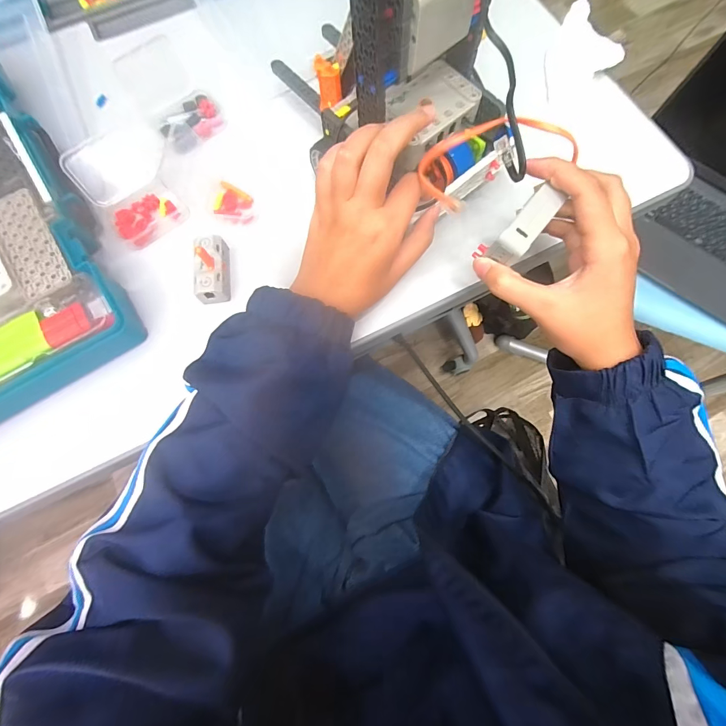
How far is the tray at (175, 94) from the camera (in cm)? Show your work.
Opposite edges: (132, 48), (204, 141)
Actual size: about 11.3 cm
Apparent size = sqrt((204 - 132)^2 + (141 - 48)^2) = 118 px
Focal length: about 360 px
Depth = focal length * actual size / apparent size = 360 * 11.3 / 118 = 34.5 cm
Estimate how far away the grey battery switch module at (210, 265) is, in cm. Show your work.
Opposite edges: (210, 235), (213, 304)
Actual size: about 5.8 cm
Apparent size = sqrt((213 - 210)^2 + (304 - 235)^2) = 69 px
Depth = focal length * actual size / apparent size = 360 * 5.8 / 69 = 30.3 cm
